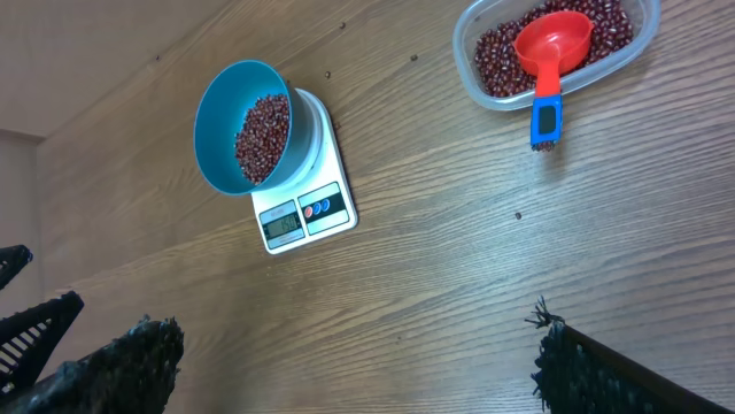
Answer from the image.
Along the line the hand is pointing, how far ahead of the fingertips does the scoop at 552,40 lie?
Around 31.9 centimeters to go.
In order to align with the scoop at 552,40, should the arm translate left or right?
Looks like right.
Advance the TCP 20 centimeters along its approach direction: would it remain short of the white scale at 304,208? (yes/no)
yes
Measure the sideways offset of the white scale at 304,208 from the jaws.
8.3 centimeters to the left.
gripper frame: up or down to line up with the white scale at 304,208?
You'd move down.
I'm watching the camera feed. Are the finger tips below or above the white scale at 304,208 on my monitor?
The finger tips appear below the white scale at 304,208 in the image.
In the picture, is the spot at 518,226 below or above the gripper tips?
The spot at 518,226 appears above the gripper tips in the picture.
